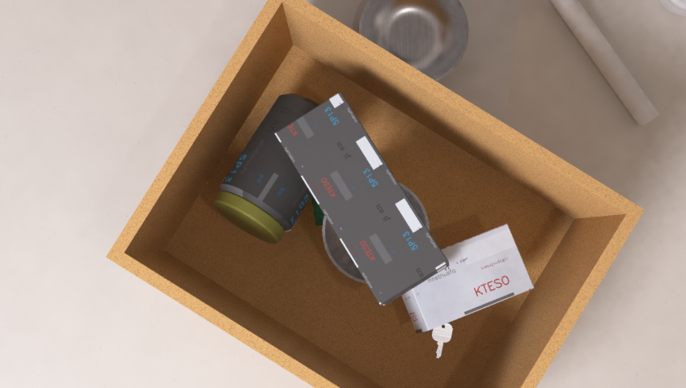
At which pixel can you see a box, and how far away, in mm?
[362, 200], 987 mm

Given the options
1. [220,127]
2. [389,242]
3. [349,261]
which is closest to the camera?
[389,242]

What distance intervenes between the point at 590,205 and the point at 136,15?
55.1 cm

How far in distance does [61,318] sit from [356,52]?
0.467 meters

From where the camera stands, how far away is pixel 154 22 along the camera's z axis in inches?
47.26

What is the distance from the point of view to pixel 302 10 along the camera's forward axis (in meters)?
0.979

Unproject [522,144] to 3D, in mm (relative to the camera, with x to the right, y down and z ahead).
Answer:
(167, -46, 974)

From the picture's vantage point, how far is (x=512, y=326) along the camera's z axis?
1161 mm

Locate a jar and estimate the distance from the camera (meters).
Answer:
[267,178], 1.070 meters

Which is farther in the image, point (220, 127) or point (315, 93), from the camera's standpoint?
point (315, 93)

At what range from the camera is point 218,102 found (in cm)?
97.5

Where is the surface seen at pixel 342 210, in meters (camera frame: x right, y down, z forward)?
(0.000, 0.016, 0.988)

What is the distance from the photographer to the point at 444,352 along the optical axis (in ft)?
3.875

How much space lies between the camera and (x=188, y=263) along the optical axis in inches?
46.67

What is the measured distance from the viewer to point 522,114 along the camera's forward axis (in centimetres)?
119.6

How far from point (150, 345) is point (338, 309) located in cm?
21.6

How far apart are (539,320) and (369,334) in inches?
8.38

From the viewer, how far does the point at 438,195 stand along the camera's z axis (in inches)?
46.80

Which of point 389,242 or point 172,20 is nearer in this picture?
point 389,242
